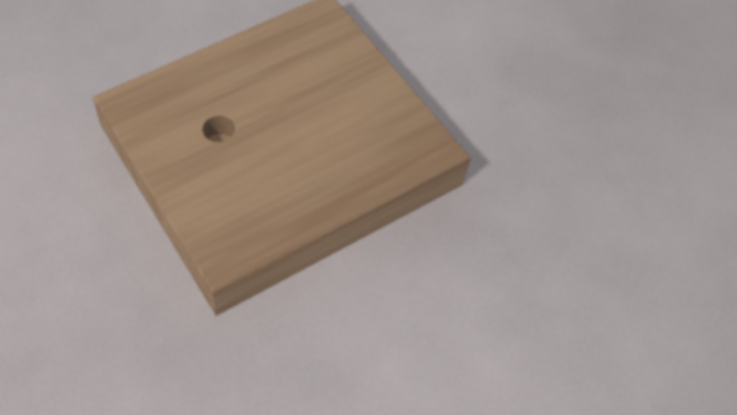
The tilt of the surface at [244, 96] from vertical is 90°.
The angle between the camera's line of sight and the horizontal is 58°.
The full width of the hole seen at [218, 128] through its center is 0.9 centimeters.
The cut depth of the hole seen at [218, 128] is 0.8 centimeters.
